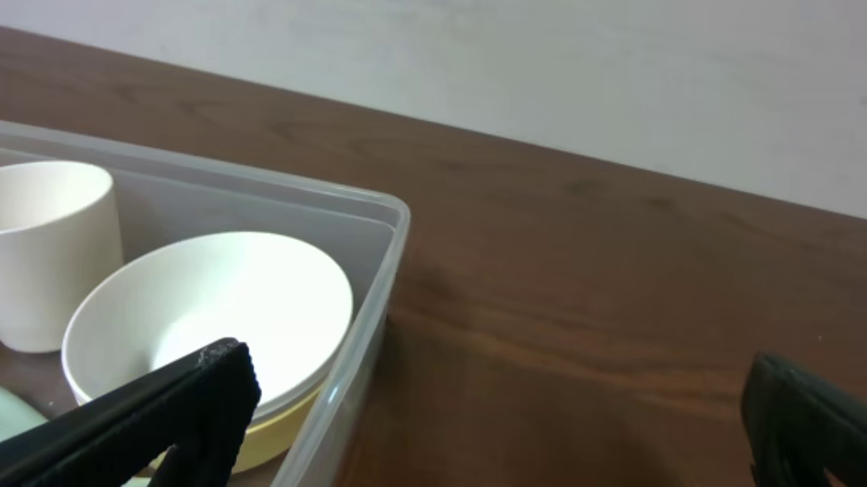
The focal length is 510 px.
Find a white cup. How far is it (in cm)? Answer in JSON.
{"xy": [57, 237], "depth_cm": 24.0}
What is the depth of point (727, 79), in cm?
52.9
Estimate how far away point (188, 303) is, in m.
0.274
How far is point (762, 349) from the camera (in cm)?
36.9
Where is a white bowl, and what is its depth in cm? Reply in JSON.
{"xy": [249, 287], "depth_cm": 27.6}
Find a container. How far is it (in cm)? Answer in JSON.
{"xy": [186, 196], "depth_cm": 28.5}
